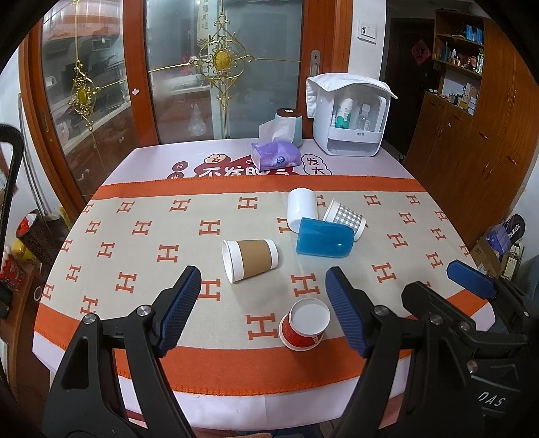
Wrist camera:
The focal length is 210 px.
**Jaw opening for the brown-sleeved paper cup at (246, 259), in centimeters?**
6.2

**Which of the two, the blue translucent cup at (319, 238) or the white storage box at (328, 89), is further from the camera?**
white storage box

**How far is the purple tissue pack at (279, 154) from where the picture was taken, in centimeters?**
62.2

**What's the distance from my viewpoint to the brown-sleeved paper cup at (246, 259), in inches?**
13.0

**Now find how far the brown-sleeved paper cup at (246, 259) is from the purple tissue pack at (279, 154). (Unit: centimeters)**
39.5

